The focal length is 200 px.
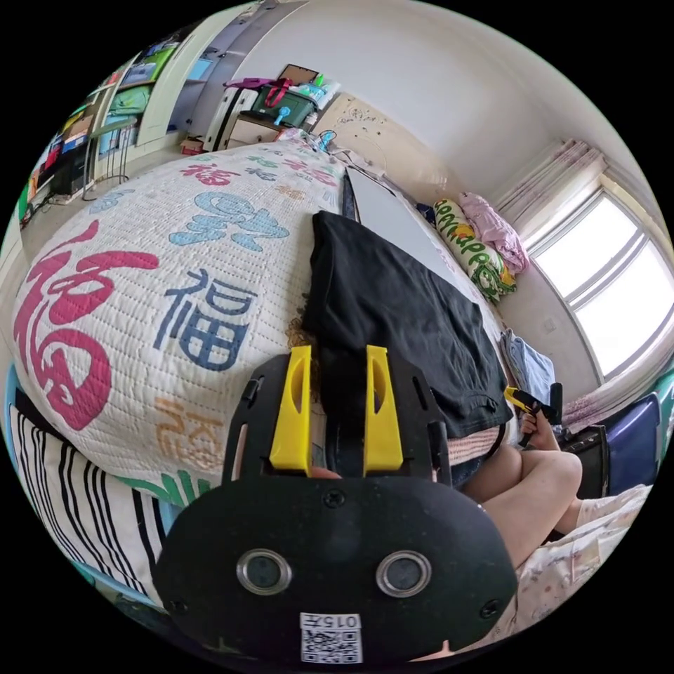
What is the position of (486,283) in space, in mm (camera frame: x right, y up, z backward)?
(1182, 483, -1307)

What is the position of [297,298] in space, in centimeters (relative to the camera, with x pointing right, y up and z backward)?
(-5.1, 5.2, -22.1)

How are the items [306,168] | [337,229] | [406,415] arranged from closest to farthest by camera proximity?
[406,415] < [337,229] < [306,168]

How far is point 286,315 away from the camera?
20.1 centimetres

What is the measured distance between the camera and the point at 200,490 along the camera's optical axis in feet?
0.307

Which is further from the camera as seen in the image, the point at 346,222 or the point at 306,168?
the point at 306,168

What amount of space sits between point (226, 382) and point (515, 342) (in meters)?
1.022

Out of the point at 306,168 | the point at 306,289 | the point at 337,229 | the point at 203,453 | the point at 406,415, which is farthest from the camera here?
the point at 306,168

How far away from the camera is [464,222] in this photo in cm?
133.6

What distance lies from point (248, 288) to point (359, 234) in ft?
0.798

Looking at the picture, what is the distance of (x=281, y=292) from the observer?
213 mm

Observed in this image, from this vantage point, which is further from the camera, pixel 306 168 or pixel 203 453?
pixel 306 168

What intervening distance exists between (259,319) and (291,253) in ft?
0.432

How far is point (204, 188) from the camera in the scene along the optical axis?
226 mm

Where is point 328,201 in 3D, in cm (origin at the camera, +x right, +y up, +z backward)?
(-3.4, 36.6, -43.1)

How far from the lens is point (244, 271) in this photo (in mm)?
196

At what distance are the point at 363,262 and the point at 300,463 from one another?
0.297 metres

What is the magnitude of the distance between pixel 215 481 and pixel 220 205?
0.353 metres

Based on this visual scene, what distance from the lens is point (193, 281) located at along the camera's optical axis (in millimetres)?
151

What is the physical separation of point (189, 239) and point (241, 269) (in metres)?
0.078

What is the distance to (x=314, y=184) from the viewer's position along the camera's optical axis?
0.471 metres

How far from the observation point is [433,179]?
158.7cm

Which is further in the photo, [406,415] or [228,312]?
[228,312]
